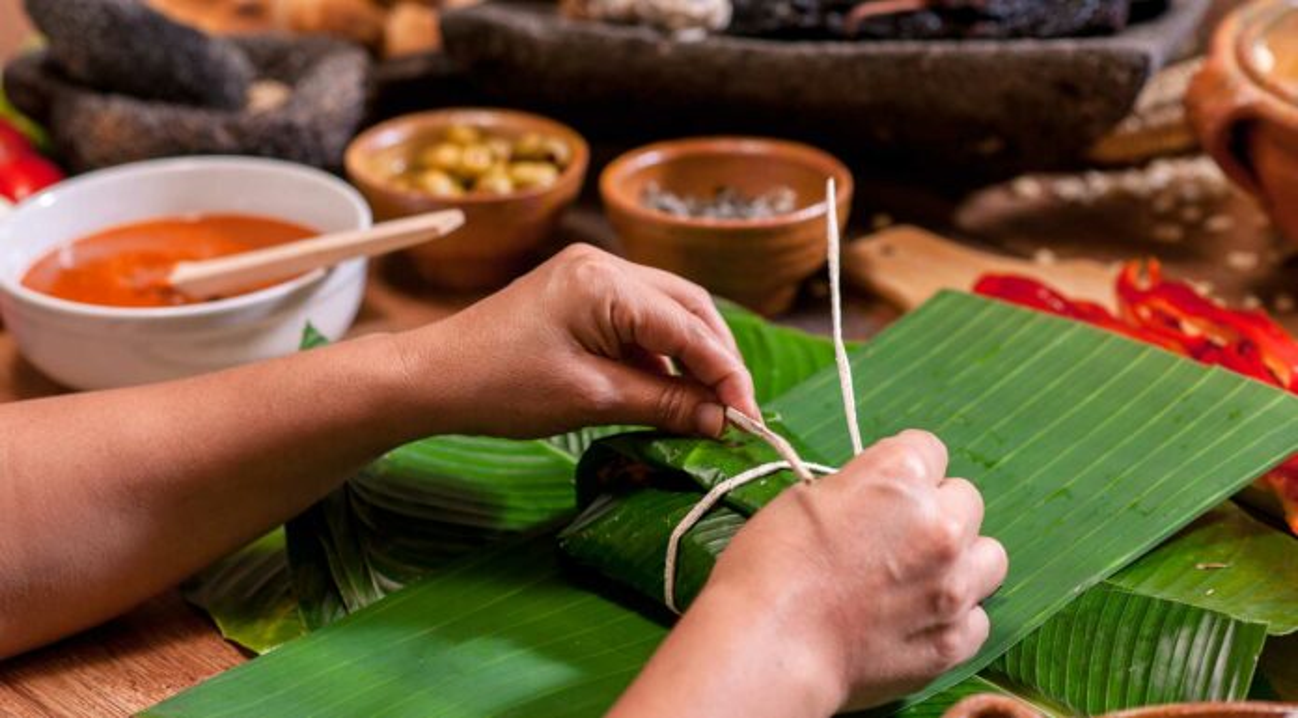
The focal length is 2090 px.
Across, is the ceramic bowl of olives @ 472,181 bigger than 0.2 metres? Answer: No
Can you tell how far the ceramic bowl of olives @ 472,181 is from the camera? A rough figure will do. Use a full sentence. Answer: The distance between the lens and the ceramic bowl of olives @ 472,181 is 1.3 metres.
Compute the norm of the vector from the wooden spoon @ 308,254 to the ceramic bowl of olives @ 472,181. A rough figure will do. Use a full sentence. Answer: Taking depth into account, the wooden spoon @ 308,254 and the ceramic bowl of olives @ 472,181 are 0.2 metres apart.
